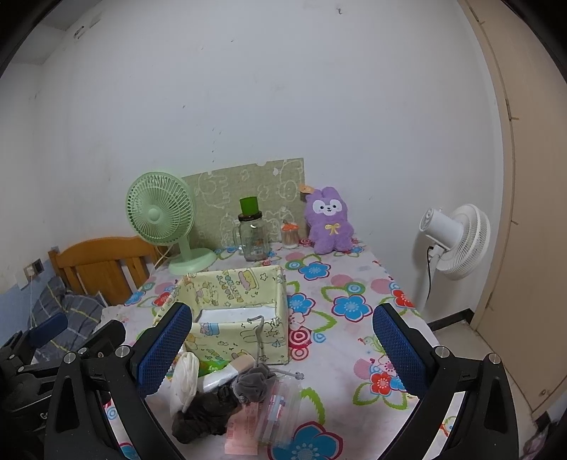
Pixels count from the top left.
Q: From the point of view of a person staring straight into this camera, is the green desk fan toward their right or left?
[A] right [B] left
A: A
Q: If the robot finishes with the purple plush bunny and moves on to the green desk fan, is its sideways motion in the image to the right or left?
[A] right [B] left
A: B
